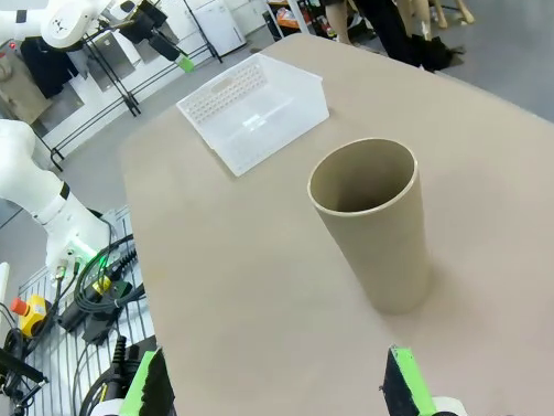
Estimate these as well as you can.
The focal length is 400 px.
The tan cup at (365,193) measures 0.074 m across.
From the viewpoint of this photo, the tan cup at (365,193) is 0.351 m away.
